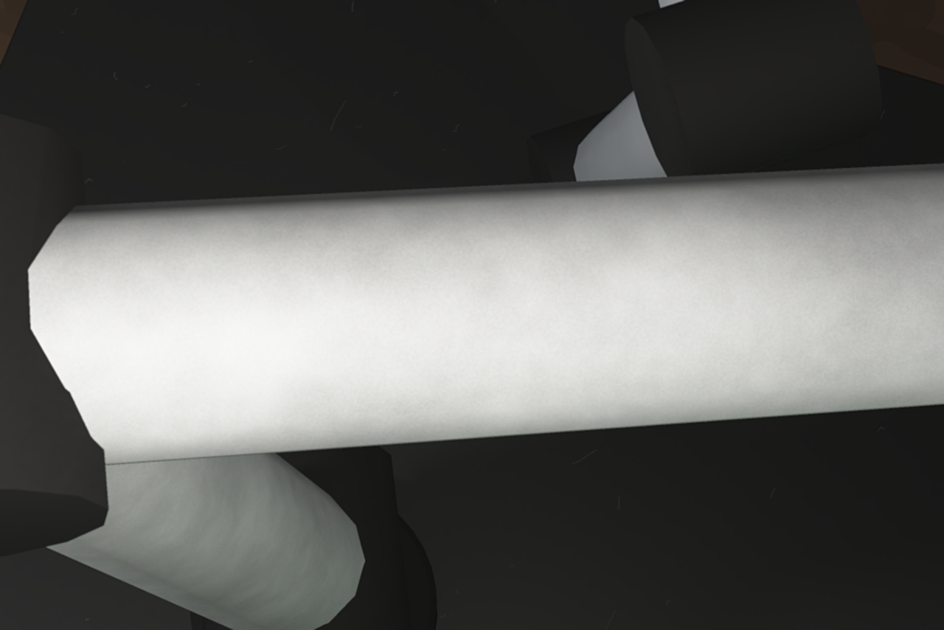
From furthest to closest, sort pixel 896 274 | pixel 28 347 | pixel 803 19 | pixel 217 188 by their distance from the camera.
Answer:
pixel 217 188 > pixel 803 19 > pixel 896 274 > pixel 28 347

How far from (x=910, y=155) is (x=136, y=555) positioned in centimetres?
69.8

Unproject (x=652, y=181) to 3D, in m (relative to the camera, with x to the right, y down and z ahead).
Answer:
(0.060, -0.044, 0.725)

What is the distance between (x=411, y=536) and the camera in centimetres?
127.1

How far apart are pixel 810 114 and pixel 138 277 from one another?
32.7cm

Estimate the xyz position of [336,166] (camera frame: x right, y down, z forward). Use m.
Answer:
(-0.086, -0.094, 1.371)

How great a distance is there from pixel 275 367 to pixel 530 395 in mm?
84

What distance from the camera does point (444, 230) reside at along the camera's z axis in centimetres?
68.9

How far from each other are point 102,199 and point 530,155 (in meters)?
0.281

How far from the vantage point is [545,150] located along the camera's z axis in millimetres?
1238

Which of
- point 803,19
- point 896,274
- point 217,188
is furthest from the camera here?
point 217,188

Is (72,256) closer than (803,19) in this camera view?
Yes

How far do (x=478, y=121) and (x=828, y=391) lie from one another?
68.6cm

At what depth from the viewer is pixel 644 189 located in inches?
28.21

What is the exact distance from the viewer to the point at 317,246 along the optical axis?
67.8cm

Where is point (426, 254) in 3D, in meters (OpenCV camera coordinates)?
(-0.014, -0.019, 0.682)

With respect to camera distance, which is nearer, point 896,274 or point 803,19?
point 896,274

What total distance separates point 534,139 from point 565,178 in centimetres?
3.6

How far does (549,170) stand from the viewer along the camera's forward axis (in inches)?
48.42

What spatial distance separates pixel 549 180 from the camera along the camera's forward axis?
1239 mm

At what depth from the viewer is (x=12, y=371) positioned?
25.27 inches

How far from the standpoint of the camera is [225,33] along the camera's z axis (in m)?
1.396
